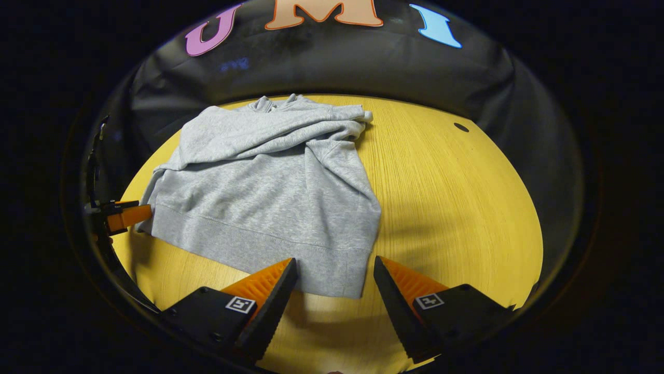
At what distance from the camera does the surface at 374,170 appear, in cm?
Estimated at 22.6cm.
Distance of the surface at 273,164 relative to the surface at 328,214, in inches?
My estimate is 4.8in.
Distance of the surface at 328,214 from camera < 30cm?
yep
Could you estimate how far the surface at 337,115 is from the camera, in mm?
The camera is 221mm from the surface at 337,115.
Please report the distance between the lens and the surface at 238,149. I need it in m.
Somewhere near 0.223m.
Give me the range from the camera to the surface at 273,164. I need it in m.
The surface at 273,164 sits about 0.227m away.
